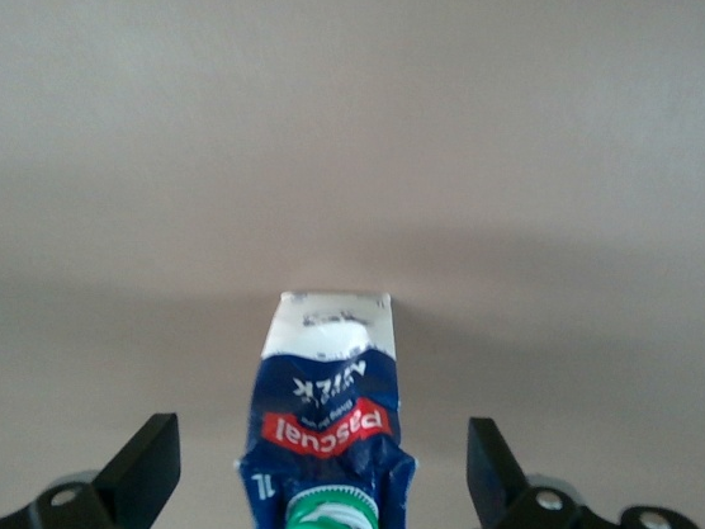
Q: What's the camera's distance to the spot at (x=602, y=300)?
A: Depth: 33.9 centimetres.
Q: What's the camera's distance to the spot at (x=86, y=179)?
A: Depth: 32.0 centimetres.
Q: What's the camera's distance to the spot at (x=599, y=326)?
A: Depth: 34.4 centimetres.
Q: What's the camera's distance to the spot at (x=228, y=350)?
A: Depth: 35.1 centimetres.
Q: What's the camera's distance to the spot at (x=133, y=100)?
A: Depth: 30.7 centimetres.
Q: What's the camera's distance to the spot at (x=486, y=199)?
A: Depth: 32.2 centimetres.
